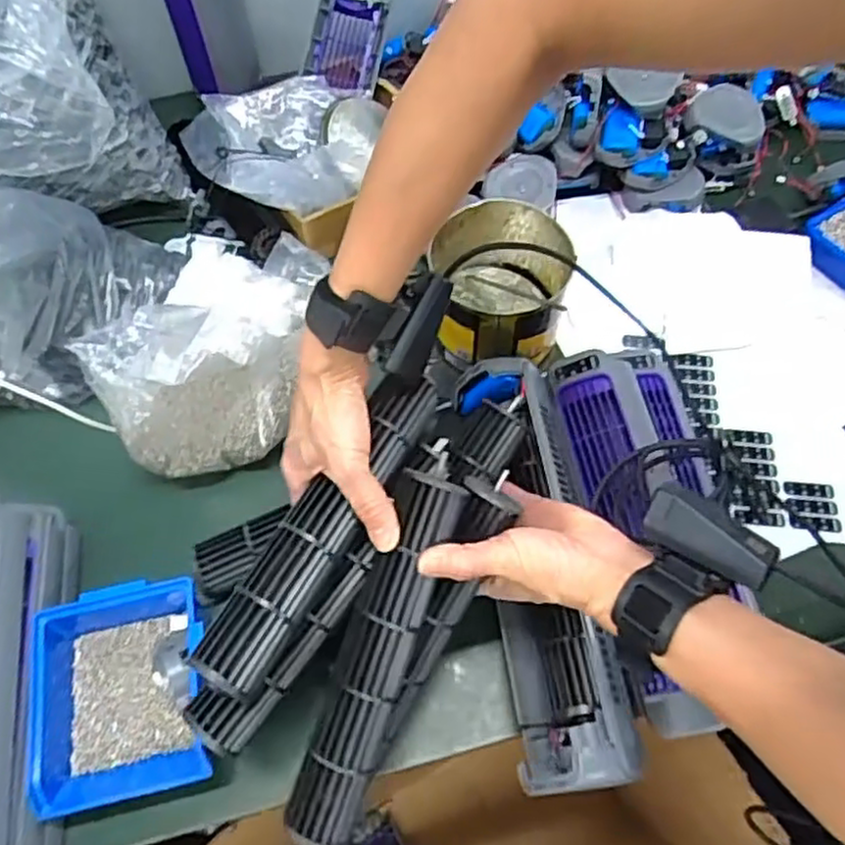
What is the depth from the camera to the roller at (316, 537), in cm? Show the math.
Edges: (429, 377), (213, 686)
Physical span across the line of sight ≈ 23.7 cm
Span in pixels = √((429 - 213)² + (686 - 377)²) = 377 px
Focal length ≈ 720 px
Depth = focal length × physical span / span in pixels = 720 × 23.7 / 377 = 45.3 cm
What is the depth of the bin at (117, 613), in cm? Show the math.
Edges: (120, 584), (120, 804)
Physical span across the line of sight ≈ 15.7 cm
Span in pixels = 804 - 584 = 220 px
Depth = focal length × physical span / span in pixels = 720 × 15.7 / 220 = 51.4 cm
